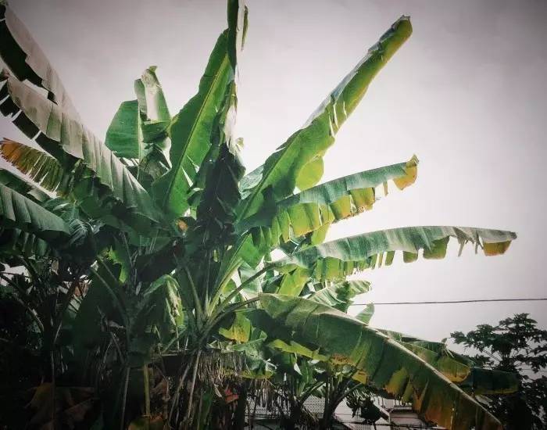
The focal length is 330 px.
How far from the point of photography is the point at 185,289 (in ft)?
14.2

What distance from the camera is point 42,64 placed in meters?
3.01

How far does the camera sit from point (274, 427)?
13359 mm

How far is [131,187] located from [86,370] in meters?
3.14

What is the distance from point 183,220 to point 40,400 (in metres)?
2.54

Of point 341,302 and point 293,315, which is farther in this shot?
point 341,302

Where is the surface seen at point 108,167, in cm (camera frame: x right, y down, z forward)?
(-165, -47, 331)

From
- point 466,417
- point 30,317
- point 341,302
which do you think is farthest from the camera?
point 30,317

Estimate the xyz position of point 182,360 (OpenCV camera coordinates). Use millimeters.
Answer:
(-1144, 1821, 4152)

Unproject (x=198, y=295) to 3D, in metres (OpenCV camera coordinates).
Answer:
(-0.98, 1.05, 4.35)

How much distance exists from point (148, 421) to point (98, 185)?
2.54 m

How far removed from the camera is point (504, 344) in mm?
10852

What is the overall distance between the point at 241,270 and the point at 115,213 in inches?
99.3

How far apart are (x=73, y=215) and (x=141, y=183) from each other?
969 mm

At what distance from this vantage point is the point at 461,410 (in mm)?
2805

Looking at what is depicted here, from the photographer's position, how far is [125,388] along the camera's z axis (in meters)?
3.91

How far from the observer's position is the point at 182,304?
174 inches

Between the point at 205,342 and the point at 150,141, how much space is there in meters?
2.85

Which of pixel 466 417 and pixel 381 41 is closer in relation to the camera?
pixel 466 417

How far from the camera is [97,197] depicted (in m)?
3.61

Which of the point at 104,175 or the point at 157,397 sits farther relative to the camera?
the point at 157,397

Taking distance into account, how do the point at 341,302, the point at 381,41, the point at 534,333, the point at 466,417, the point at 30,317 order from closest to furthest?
the point at 466,417, the point at 381,41, the point at 341,302, the point at 30,317, the point at 534,333

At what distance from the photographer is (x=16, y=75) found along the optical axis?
3.00m
